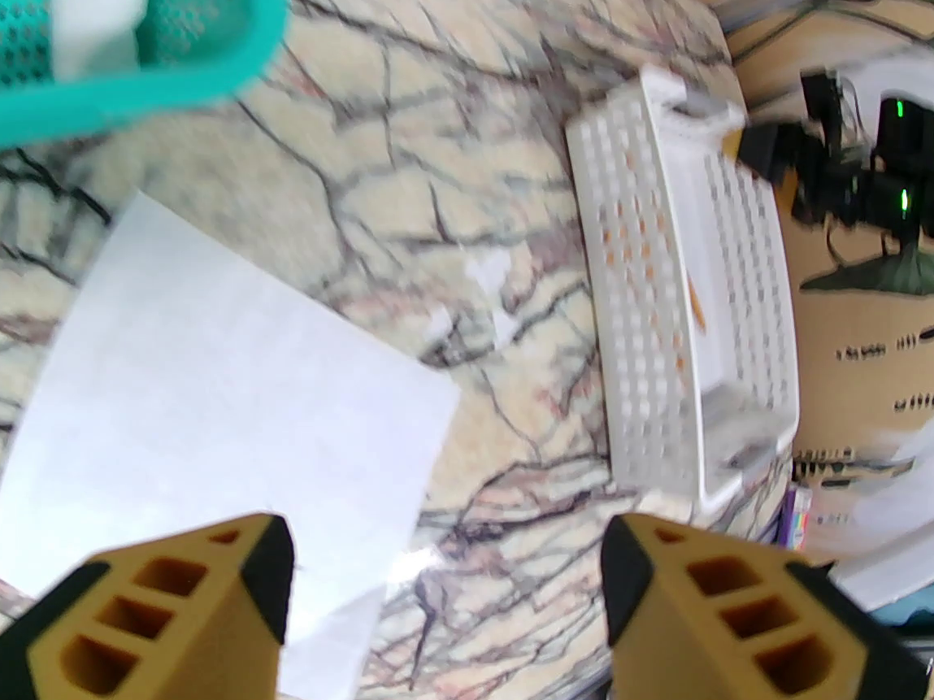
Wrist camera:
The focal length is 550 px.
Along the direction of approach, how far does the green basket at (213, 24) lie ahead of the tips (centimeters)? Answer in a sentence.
Along the gripper's pointing direction, the green basket at (213, 24) lies ahead of the fingertips by 13.4 centimeters.
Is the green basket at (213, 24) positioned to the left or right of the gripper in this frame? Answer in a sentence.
The lateral correction needed for the green basket at (213, 24) is to the left.
